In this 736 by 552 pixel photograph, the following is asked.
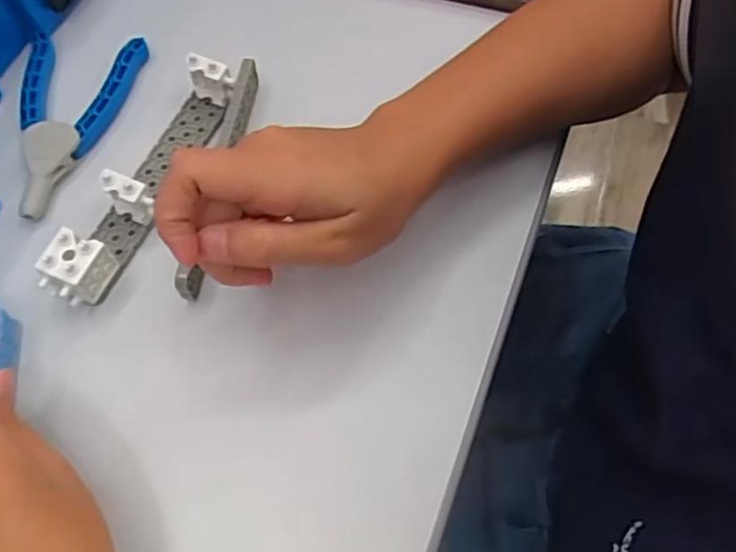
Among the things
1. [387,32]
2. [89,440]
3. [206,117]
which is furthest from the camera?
[387,32]

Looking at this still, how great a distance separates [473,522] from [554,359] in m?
0.123

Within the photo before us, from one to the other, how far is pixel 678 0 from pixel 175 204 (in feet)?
0.894

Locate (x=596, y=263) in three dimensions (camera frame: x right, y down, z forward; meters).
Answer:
(0.171, -0.009, 0.488)

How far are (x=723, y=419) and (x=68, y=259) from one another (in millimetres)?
298

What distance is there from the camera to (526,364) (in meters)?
0.460

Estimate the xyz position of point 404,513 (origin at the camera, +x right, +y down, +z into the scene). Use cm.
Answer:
(1.7, 11.0, 30.4)

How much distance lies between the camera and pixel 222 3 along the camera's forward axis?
0.482 metres

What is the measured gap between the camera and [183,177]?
0.242 metres

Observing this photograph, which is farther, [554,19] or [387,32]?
[387,32]

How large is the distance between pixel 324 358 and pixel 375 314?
3.7 cm

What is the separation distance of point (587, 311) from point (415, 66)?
0.713ft

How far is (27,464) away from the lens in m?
0.242

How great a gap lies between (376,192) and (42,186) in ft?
0.670

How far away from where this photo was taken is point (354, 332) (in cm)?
34.8

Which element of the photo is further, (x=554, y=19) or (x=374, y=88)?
(x=374, y=88)

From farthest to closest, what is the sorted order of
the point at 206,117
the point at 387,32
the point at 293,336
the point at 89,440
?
the point at 387,32
the point at 206,117
the point at 293,336
the point at 89,440

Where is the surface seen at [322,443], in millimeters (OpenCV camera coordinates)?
(-22, 82, 319)

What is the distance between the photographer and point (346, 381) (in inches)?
13.17

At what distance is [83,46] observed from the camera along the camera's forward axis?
43.4 centimetres

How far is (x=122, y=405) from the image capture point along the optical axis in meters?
0.318

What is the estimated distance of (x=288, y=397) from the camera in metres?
0.328

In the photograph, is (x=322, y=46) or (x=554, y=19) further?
(x=322, y=46)
